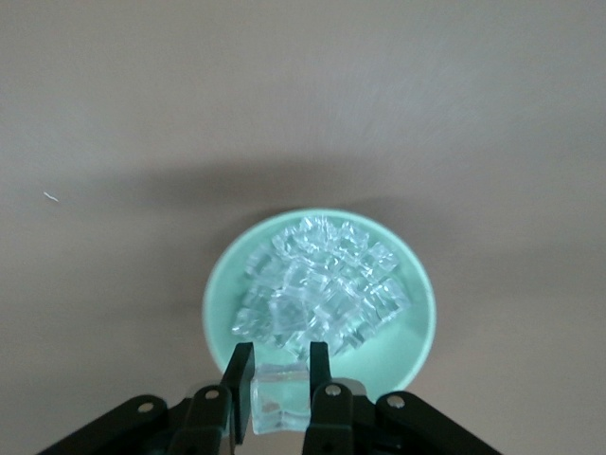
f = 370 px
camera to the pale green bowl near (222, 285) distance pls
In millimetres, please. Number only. 217
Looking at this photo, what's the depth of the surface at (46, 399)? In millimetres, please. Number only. 296
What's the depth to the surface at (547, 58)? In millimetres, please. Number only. 224
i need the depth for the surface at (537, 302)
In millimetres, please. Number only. 260
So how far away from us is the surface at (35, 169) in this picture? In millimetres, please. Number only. 253
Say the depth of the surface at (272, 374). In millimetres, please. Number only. 156
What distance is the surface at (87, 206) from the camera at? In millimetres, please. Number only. 258
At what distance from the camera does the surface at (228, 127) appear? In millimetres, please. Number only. 242
